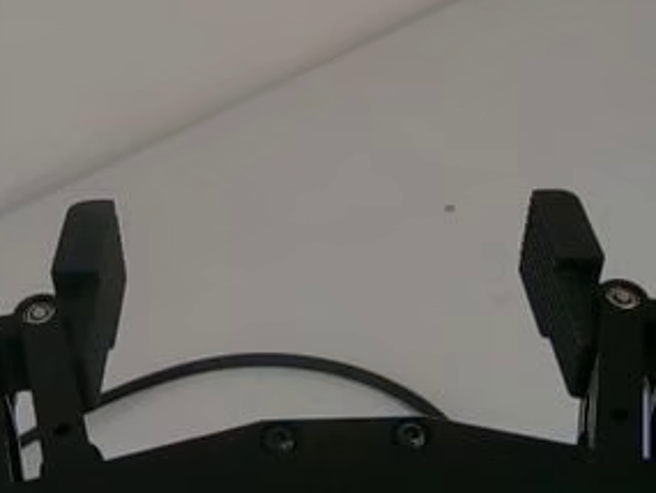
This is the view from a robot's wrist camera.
pixel (449, 436) observed depth - 12.3 cm.
pixel (477, 173) distance from viewpoint - 49.0 cm.
depth reading for pixel (491, 155) - 50.1 cm.
